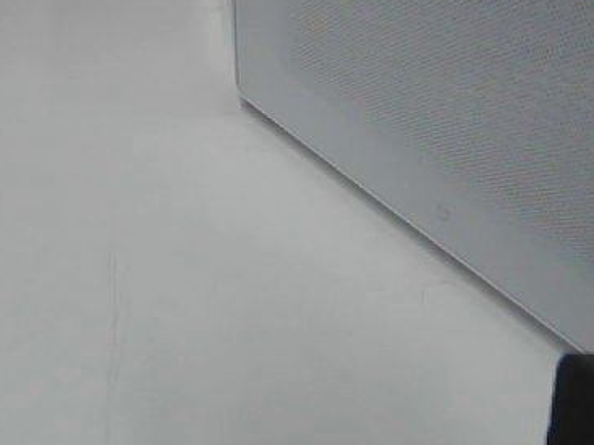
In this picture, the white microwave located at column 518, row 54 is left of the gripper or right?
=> right
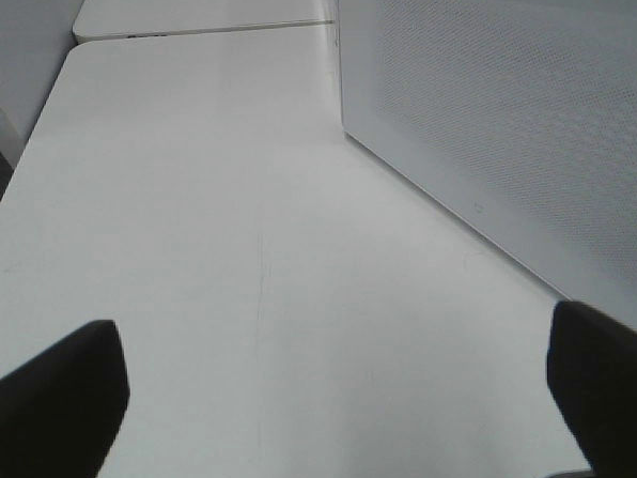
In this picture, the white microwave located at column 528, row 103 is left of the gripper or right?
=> right
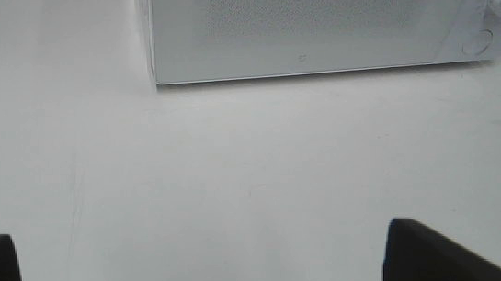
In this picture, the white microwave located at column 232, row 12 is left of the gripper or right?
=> right
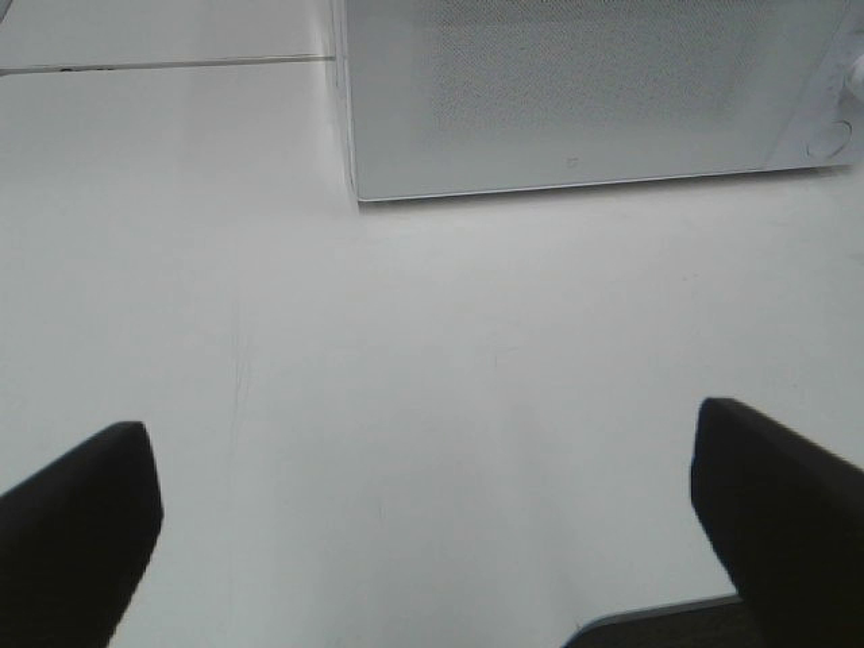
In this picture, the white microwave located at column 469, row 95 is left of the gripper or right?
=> right
